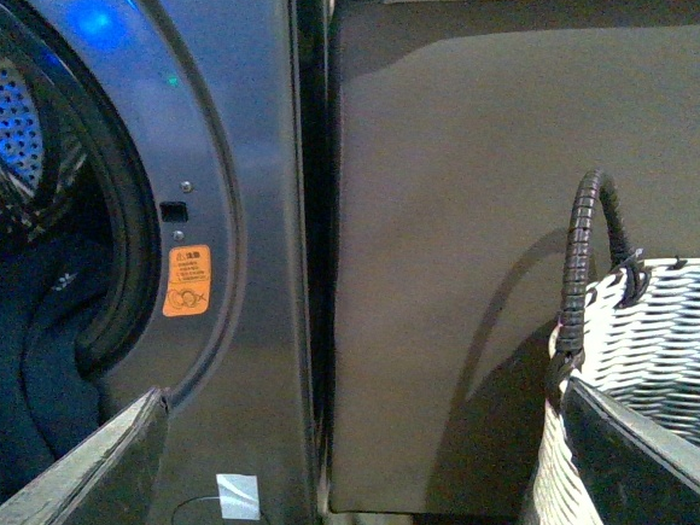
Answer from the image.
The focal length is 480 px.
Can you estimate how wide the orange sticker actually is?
About 30 mm.
